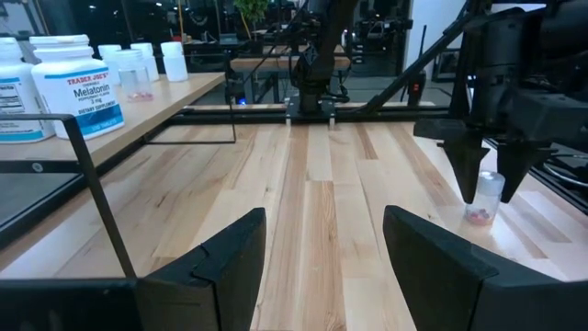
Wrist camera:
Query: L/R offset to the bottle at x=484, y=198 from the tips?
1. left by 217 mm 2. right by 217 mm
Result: 2
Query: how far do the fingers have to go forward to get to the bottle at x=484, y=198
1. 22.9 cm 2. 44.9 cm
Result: 1
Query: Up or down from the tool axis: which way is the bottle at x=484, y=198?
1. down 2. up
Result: 1
